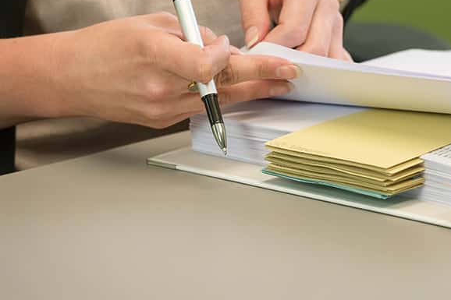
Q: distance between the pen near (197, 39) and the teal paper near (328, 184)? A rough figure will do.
14 cm
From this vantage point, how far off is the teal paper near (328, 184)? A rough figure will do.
108 cm
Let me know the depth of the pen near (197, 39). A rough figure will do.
113 cm
